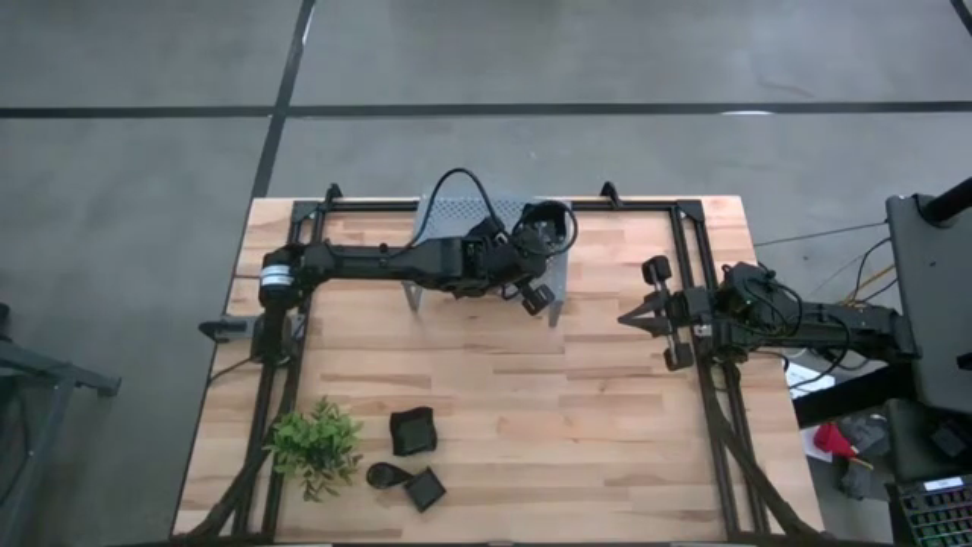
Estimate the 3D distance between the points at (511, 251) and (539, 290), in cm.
14.2
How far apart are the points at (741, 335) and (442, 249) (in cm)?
59.6
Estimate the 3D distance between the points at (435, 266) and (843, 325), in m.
0.669
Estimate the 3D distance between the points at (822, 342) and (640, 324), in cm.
35.8
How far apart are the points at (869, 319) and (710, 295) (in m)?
0.256
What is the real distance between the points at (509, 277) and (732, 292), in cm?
35.1
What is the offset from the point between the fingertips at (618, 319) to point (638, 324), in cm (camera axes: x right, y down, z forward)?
3.0, 0.7, -0.7
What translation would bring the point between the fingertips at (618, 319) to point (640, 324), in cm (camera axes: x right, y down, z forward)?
3.3, 0.7, -0.8
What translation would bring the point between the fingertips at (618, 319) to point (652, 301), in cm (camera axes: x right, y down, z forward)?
5.4, -3.0, -0.5
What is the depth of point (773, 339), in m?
0.890
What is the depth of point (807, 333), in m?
0.875
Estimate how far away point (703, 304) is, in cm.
73.4
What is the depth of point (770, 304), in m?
0.803
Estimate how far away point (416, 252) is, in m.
0.691
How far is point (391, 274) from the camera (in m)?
0.688
